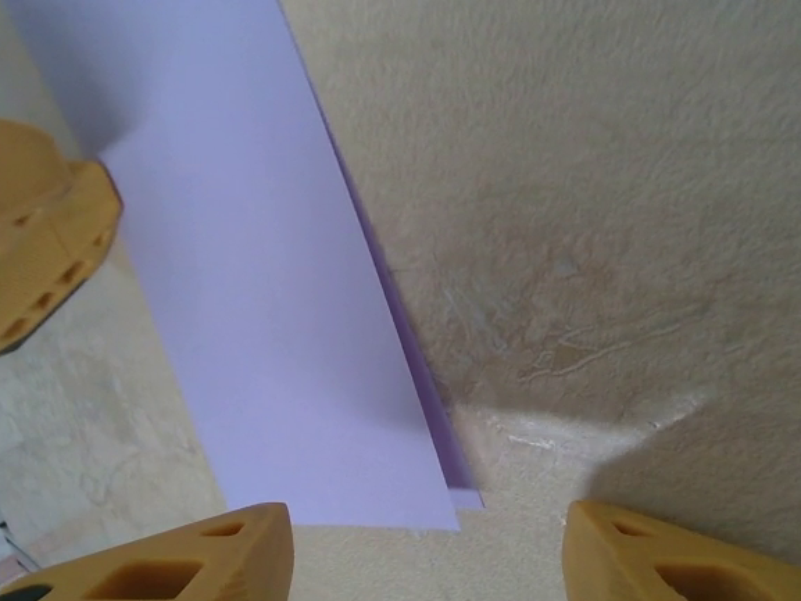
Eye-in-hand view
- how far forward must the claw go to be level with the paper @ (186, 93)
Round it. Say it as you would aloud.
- six centimetres
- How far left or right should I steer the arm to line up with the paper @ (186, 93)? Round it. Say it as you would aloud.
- left: five centimetres
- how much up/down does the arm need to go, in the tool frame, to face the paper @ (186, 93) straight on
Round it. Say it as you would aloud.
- up: seven centimetres
